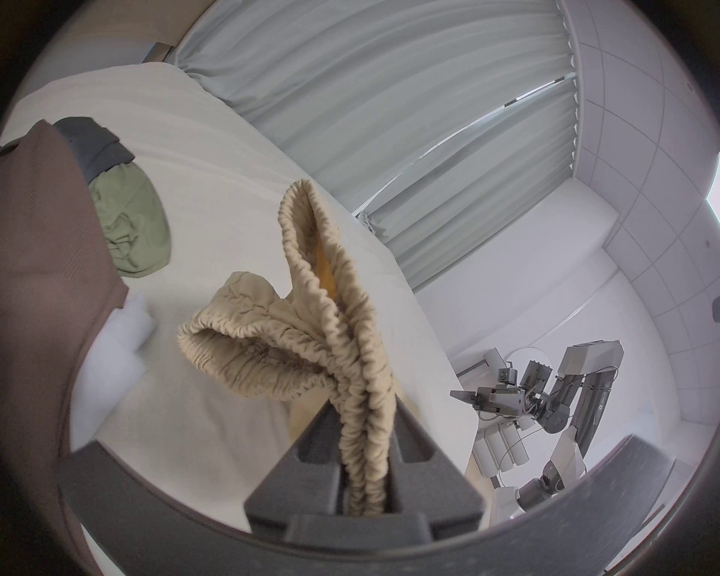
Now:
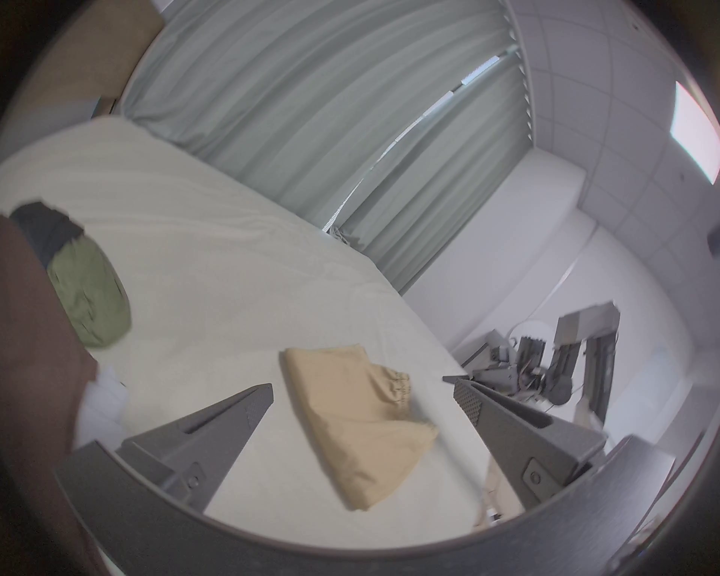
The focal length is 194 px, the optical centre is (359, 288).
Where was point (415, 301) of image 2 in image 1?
[425, 303]
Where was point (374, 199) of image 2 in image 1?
[408, 194]
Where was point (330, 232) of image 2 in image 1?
[358, 217]
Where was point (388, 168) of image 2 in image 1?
[428, 167]
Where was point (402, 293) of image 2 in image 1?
[415, 291]
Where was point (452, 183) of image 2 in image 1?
[486, 195]
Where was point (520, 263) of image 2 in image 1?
[535, 288]
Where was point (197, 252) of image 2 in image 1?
[241, 207]
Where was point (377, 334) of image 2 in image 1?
[391, 324]
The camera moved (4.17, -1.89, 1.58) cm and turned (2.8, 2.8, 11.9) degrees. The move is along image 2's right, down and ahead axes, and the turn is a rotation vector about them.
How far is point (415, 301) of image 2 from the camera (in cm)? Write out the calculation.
Match in image 1: (425, 303)
Lens distortion: small
With the camera's turn undone = (425, 303) rotated by (-2.8, -2.8, -11.9) degrees = (417, 299)
Disparity in x = 417 - 415 = 2 px, too small to triangulate
Estimated depth ≈ 222.8 cm
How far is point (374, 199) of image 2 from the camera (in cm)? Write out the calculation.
Match in image 1: (408, 194)
Lens distortion: small
With the camera's turn undone = (408, 194) rotated by (-2.8, -2.8, -11.9) degrees = (378, 199)
Disparity in x = 378 - 374 = 4 px, too small to triangulate
Estimated depth ≈ 133.7 cm
